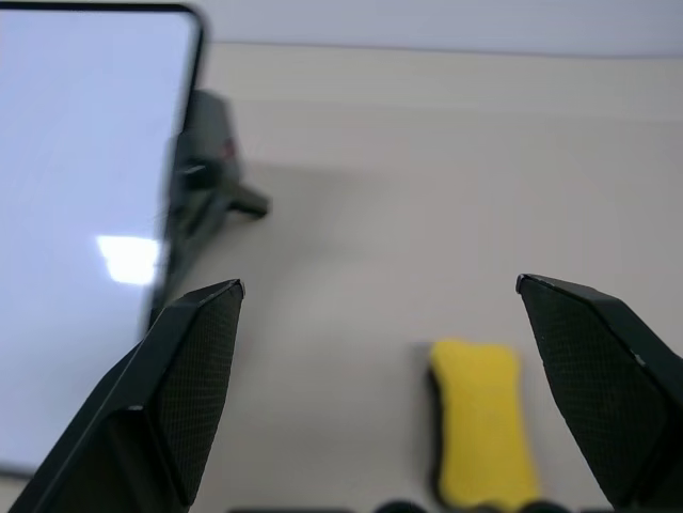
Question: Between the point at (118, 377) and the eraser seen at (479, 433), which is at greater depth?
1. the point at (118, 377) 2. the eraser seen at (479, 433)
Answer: 2

